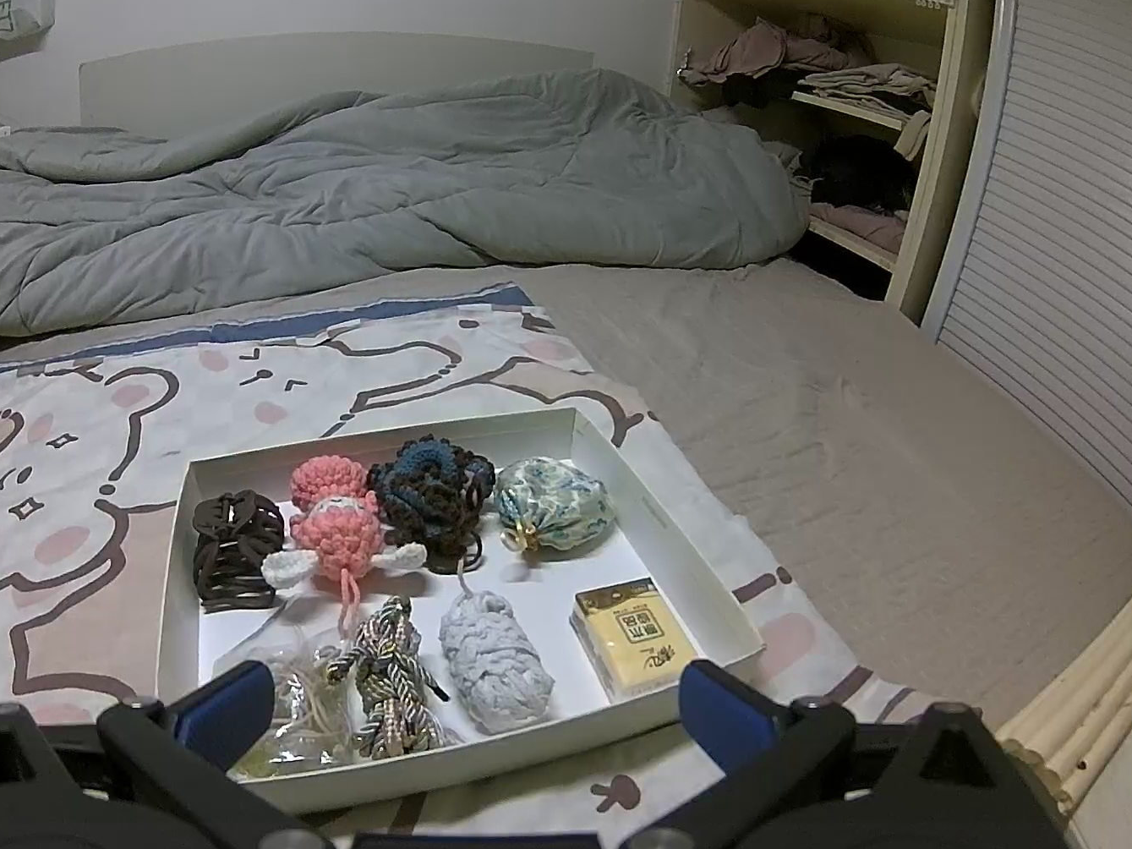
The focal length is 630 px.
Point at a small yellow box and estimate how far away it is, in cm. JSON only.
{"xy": [638, 643], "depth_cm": 34.7}
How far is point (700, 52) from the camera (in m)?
1.22
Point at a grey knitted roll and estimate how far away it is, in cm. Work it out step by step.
Location: (494, 660)
Edge pixels: (448, 673), (523, 630)
Size in pixels = sqrt((523 - 448)**2 + (673 - 630)**2) = 86 px
True size ~ 4.7 cm
Distance from the camera = focal length * true size / size in pixels = 630 * 4.7 / 86 = 34.4 cm
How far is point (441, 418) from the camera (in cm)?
57.7
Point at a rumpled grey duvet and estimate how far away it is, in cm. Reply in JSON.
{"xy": [300, 203], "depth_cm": 85.3}
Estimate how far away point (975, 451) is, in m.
0.62
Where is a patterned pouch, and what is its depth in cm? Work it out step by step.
Location: (554, 507)
Edge pixels: (498, 517), (606, 490)
Size in pixels = sqrt((606 - 498)**2 + (517 - 490)**2) = 111 px
True size ~ 8.1 cm
Distance from the camera = focal length * true size / size in pixels = 630 * 8.1 / 111 = 46.0 cm
